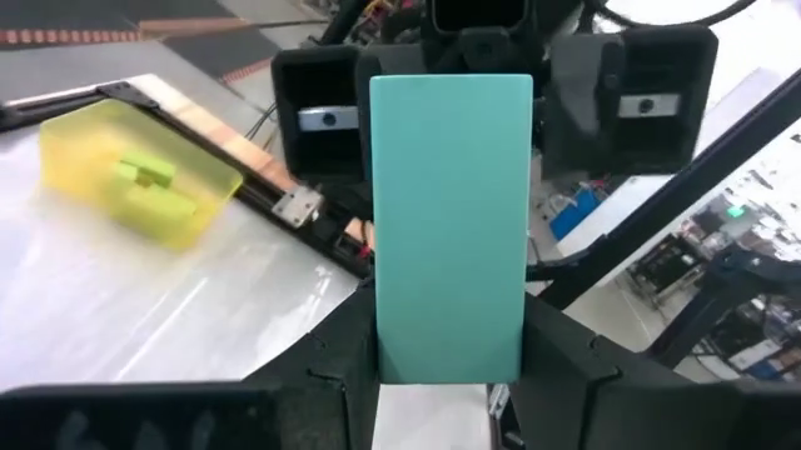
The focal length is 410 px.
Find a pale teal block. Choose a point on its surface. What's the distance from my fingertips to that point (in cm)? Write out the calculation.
Where the fingertips would meet: pixel (441, 299), depth ≈ 11.0 cm
Pale teal block: pixel (451, 213), depth ≈ 7.6 cm
Forward = object depth − fingertip depth = 7.6 − 11.0 = -3.4 cm
Right of the fingertips ≈ -0.1 cm
Down from the fingertips ≈ -2.2 cm
Straight-line distance = √(forward² + right² + down²) = √((-3.4)² + (-0.1)² + (-2.2)²) = 4.1 cm
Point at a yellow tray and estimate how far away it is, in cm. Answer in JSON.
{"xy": [75, 139], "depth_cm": 43.6}
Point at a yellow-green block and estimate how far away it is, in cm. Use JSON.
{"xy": [152, 173], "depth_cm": 50.7}
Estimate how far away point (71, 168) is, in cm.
42.7
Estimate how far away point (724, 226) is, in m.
4.055
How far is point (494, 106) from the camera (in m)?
0.072
